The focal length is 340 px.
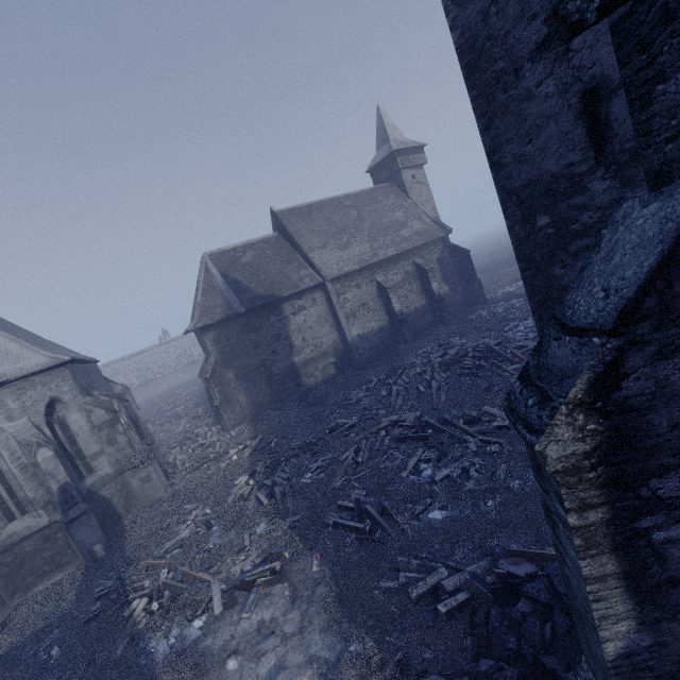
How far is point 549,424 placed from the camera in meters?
2.09

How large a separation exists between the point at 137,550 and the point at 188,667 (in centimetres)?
685

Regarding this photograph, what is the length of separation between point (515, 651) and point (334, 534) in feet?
17.4

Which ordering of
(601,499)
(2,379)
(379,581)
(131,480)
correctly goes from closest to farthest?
1. (601,499)
2. (379,581)
3. (2,379)
4. (131,480)

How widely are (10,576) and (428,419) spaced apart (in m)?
15.7

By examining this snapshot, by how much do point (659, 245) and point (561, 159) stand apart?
3366mm

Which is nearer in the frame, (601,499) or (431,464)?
(601,499)

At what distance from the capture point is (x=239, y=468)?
49.8ft

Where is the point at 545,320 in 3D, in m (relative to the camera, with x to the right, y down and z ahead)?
(3.25, -0.31, 5.38)

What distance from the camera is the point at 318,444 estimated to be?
14.7 m

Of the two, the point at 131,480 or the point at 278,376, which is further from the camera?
the point at 278,376

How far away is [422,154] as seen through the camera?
31672 mm

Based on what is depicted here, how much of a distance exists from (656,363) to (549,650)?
523cm

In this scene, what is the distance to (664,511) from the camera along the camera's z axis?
2.13 metres

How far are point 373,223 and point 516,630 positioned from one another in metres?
27.0

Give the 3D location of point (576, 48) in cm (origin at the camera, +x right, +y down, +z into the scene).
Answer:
(271, -334, 389)

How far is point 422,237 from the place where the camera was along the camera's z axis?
28281mm

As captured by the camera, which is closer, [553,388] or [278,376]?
[553,388]

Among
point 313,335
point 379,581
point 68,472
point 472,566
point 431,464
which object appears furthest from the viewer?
point 313,335

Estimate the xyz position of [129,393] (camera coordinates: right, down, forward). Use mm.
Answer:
(-15149, 3854, 24422)

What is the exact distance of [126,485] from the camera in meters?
15.1

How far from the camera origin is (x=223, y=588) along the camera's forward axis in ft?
29.5

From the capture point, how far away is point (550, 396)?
220 centimetres
